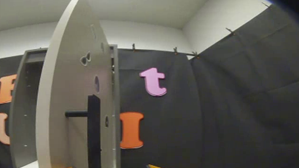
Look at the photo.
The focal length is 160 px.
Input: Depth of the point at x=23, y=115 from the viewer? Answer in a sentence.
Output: The point at x=23, y=115 is at a depth of 444 millimetres.
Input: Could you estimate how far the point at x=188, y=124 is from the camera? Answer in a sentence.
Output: The point at x=188, y=124 sits 987 millimetres from the camera.
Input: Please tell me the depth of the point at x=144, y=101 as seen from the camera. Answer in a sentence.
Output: In camera coordinates, the point at x=144, y=101 has a depth of 950 millimetres.
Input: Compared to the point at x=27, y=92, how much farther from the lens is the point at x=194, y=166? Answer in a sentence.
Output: The camera's distance to the point at x=194, y=166 is greater than its distance to the point at x=27, y=92 by 396 millimetres.
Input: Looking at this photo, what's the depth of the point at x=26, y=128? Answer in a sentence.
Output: The point at x=26, y=128 is at a depth of 447 millimetres.
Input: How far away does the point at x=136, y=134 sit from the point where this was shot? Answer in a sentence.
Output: From where the picture was taken, the point at x=136, y=134 is about 850 millimetres away.
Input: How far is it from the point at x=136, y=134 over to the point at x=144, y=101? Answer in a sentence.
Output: The actual distance between the point at x=136, y=134 and the point at x=144, y=101 is close to 240 millimetres.
